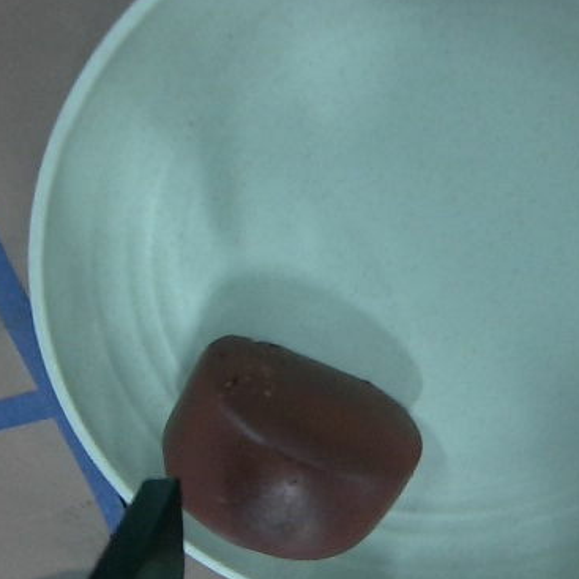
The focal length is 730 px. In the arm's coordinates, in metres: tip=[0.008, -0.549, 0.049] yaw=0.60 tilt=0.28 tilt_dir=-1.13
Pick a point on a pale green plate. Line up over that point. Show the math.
Pale green plate: at (472, 131)
Where the gripper would land: (392, 417)
Error right in the picture ≈ 0.018 m
Error up in the picture ≈ 0.071 m
Picture right, in the arm's axes = (cos(yaw), sin(yaw)) = (cos(0.60), sin(0.60)) = (0.825, 0.565)
Picture up, in the arm's axes = (-sin(yaw), cos(yaw)) = (-0.565, 0.825)
Move = error right · picture right + error up · picture up = 0.018 · (0.825, 0.565) + 0.071 · (-0.565, 0.825) = (-0.025, 0.069) m
New position = tip + move = (0.008, -0.549) + (-0.025, 0.069) = (-0.017, -0.480) m
Length of the move = √((-0.025)² + 0.069²) = 0.073 m
Lined up to begin with (within 0.02 m)? 0.073 ≥ 0.02, so no
